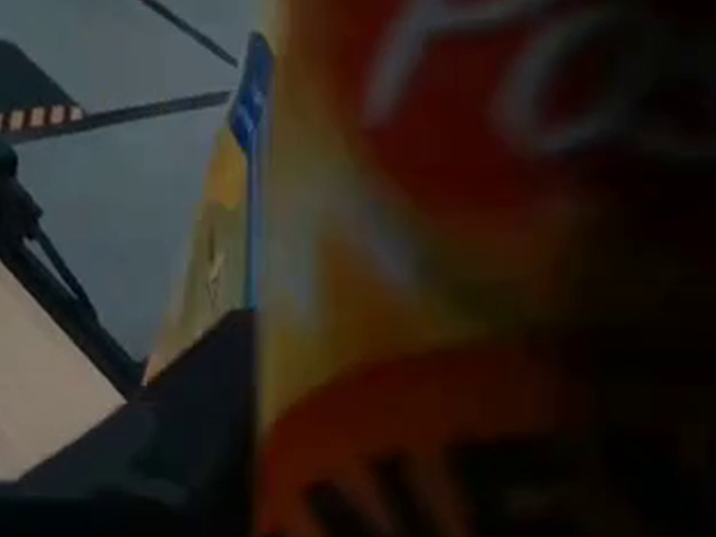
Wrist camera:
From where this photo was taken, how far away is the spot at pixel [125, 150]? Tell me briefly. I'd say 210.4 centimetres.
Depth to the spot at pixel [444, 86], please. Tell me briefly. Estimated at 6.0 centimetres.
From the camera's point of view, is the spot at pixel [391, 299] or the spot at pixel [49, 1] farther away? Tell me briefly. The spot at pixel [49, 1] is further away.
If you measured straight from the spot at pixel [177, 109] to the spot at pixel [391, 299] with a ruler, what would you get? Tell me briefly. Looks like 246.7 centimetres.
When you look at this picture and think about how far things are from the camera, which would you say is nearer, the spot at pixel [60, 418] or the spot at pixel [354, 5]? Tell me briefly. It looks like the spot at pixel [354, 5] is nearer.
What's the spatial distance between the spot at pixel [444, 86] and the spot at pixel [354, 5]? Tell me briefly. Around 1.2 centimetres, point to point.
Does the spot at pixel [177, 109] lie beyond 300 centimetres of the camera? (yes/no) no
